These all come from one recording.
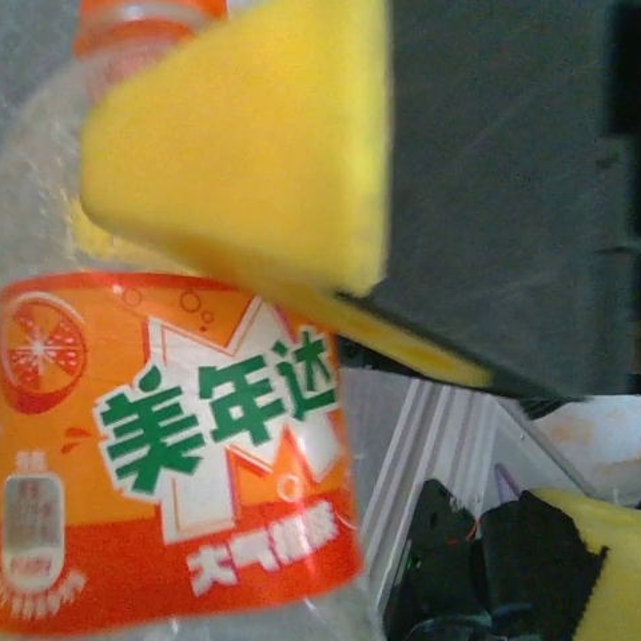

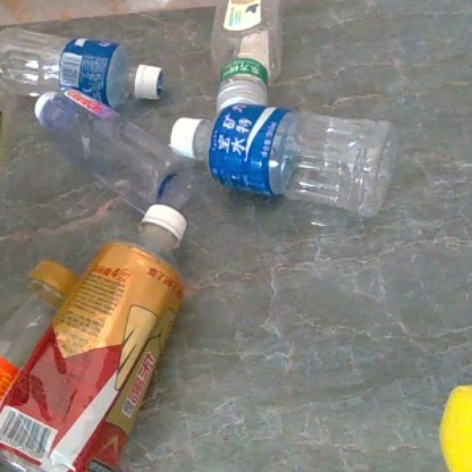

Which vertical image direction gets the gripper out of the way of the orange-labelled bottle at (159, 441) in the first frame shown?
down
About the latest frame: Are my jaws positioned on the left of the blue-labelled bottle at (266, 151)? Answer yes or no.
yes
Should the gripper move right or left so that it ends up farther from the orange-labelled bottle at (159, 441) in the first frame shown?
right
